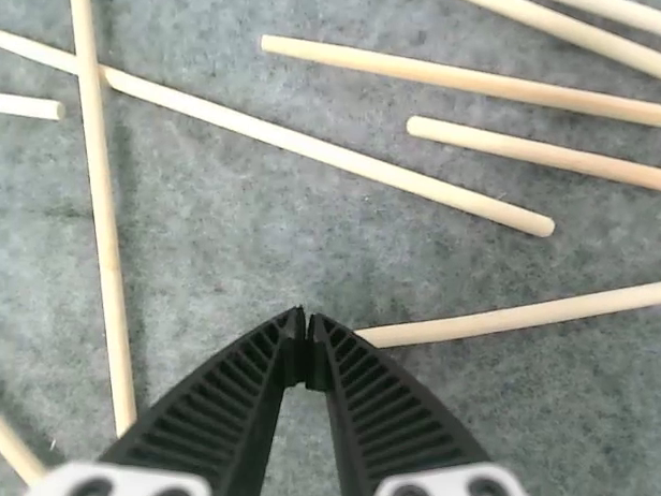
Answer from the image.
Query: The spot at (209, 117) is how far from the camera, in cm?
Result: 14.6 cm.
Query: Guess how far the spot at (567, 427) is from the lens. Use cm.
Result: Depth: 13.1 cm.
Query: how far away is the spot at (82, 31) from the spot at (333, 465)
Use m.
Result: Roughly 0.148 m in a straight line.
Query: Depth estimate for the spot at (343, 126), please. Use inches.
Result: That's 5.6 in.
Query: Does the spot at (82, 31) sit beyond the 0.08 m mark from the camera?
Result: Yes.
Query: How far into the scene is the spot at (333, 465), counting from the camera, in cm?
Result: I'd say 13.8 cm.
